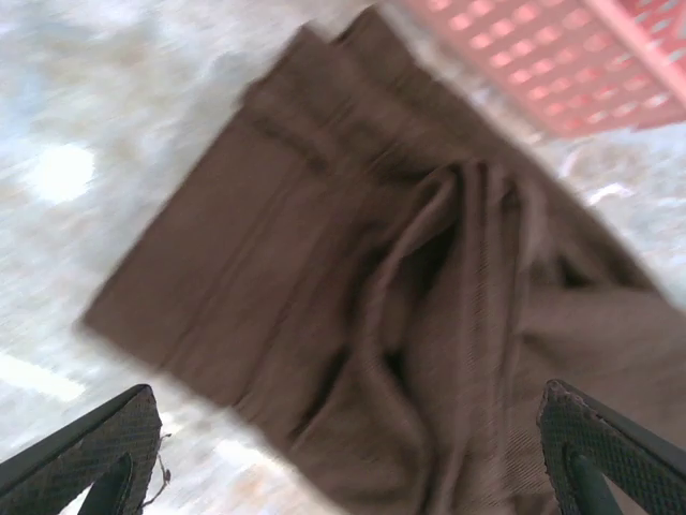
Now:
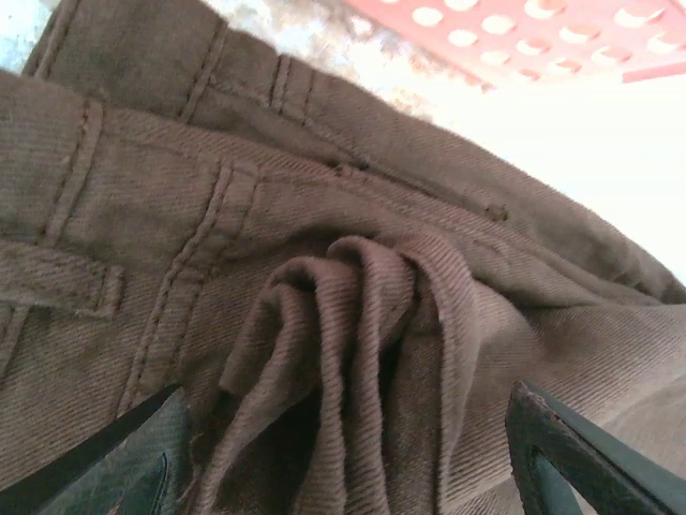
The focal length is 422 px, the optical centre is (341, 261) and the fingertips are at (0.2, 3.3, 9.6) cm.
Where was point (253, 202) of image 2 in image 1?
[416, 144]
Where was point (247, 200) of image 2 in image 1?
[413, 142]
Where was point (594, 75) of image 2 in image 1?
[616, 125]
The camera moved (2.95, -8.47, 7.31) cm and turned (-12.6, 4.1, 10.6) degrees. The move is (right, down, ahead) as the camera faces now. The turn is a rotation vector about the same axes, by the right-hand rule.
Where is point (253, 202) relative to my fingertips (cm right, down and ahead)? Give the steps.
Same point in image 1: (416, 144)
Lens distortion: small
Corrected for the turn = (416, 144) rotated by (12.6, -4.1, -10.6) degrees = (357, 27)
Disparity in y = 27 - 202 = -175 px
Pixels from centre = 27 - 261 = -234 px
Depth = (focal length · move down - pixels from centre · move ahead) / disparity = (422 · (-8.47) - (-234) · 7.31) / (-175) = (-3574.34 - (-1710.54)) / (-175) = -1863.8 / (-175) = 10.7 cm
Right of the camera = (x - centre x) · depth / focal length = (253 - 341) · 10.7 / 422 = -2.2 cm
Down from the camera = (y - centre y) · depth / focal length = (202 - 261) · 10.7 / 422 = -1.5 cm
From the fingertips = (right, down, depth) - fingertips = (-2.2, -1.5, 10.7) - (0.2, 3.3, 9.6) = (-2.4, -4.8, 1.1) cm
Between the fingers? no
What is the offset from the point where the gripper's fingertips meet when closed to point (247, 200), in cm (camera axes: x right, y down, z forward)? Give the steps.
Same point in image 1: (413, 142)
Lens distortion: small
Corrected for the turn = (413, 142) rotated by (12.6, -4.1, -10.6) degrees = (354, 25)
Disparity in y = 25 - 200 = -175 px
Pixels from centre = 25 - 261 = -236 px
Depth = (focal length · move down - pixels from centre · move ahead) / disparity = (422 · (-8.47) - (-236) · 7.31) / (-175) = (-3574.34 - (-1725.16)) / (-175) = -1849.18 / (-175) = 10.6 cm
Right of the camera = (x - centre x) · depth / focal length = (247 - 341) · 10.6 / 422 = -2.4 cm
Down from the camera = (y - centre y) · depth / focal length = (200 - 261) · 10.6 / 422 = -1.5 cm
From the fingertips = (right, down, depth) - fingertips = (-2.4, -1.5, 10.6) - (0.2, 3.3, 9.6) = (-2.6, -4.8, 1.0) cm
Between the fingers? no
